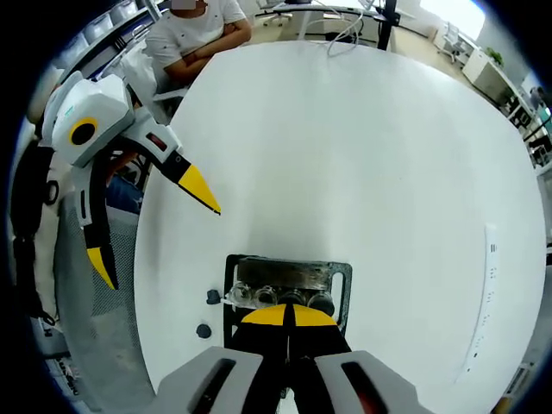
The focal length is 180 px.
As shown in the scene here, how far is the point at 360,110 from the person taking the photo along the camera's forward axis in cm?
22.7

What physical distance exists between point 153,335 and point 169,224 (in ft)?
0.621

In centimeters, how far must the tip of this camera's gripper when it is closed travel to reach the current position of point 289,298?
1.0

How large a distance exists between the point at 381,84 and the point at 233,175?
31.8 cm

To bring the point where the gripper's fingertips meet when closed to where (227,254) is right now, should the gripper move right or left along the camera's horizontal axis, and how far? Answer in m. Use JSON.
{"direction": "left", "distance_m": 0.072}

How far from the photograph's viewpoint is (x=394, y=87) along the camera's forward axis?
23.5 centimetres

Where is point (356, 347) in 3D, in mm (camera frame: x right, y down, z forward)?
(83, 151, 162)

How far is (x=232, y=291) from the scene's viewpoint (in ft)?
0.466

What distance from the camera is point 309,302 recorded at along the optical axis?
129 mm

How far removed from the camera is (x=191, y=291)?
19.8 cm

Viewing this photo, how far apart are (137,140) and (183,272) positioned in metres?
0.169

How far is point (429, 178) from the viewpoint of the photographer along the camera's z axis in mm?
192

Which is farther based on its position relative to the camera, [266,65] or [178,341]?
[266,65]

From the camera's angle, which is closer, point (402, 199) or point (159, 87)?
point (402, 199)

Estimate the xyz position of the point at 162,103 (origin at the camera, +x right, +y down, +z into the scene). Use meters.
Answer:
(-0.648, -0.607, 0.654)

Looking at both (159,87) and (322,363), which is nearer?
(322,363)

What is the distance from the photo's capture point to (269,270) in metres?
0.151

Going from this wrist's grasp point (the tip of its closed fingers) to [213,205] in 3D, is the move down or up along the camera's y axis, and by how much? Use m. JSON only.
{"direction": "up", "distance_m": 0.072}

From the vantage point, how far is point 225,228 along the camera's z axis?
210 millimetres

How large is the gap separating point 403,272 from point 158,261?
0.324m

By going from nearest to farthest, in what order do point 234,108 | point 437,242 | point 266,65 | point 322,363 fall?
point 322,363, point 437,242, point 234,108, point 266,65

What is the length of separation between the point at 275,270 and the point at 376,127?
0.773 feet

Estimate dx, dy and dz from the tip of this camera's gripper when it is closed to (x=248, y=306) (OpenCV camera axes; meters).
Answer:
(-0.035, 0.014, 0.015)

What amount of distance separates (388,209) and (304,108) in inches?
7.35

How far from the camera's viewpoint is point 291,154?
22.1cm

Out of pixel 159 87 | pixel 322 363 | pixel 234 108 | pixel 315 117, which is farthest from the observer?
pixel 159 87

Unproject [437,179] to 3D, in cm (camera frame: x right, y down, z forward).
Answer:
(21.9, -5.5, 19.0)
